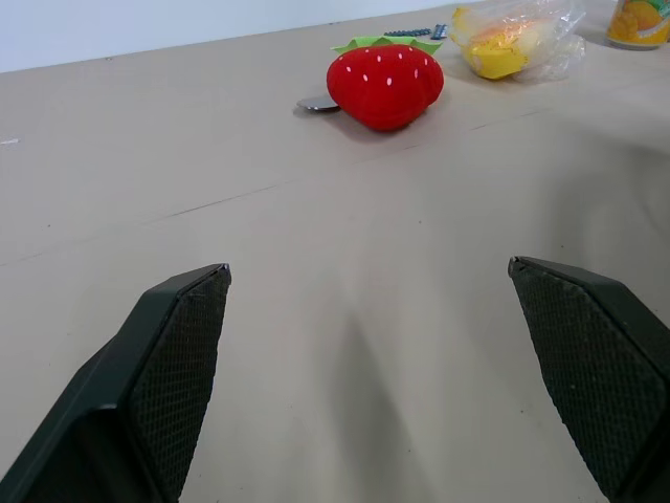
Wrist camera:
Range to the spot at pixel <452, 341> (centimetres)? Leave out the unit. 17.1
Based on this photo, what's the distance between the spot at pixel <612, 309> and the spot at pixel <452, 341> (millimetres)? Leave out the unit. 106
